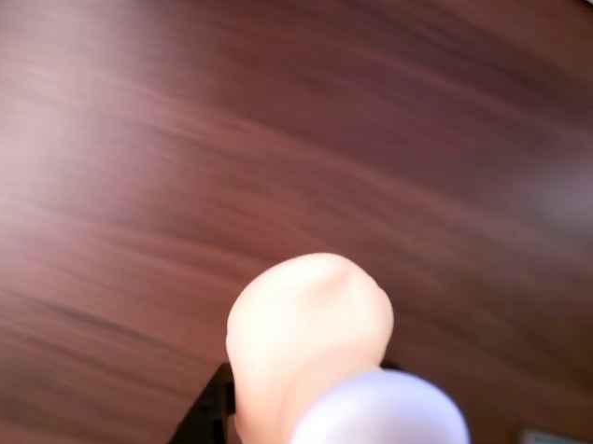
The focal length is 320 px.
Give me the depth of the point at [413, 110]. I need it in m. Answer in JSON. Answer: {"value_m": 0.161}
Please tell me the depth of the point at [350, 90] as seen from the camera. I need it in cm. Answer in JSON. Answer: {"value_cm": 15.6}
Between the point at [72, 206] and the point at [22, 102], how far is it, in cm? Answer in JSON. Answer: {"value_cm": 4.9}
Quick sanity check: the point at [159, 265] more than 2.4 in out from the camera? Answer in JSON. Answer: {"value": true}
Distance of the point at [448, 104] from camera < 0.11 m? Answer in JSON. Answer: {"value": false}
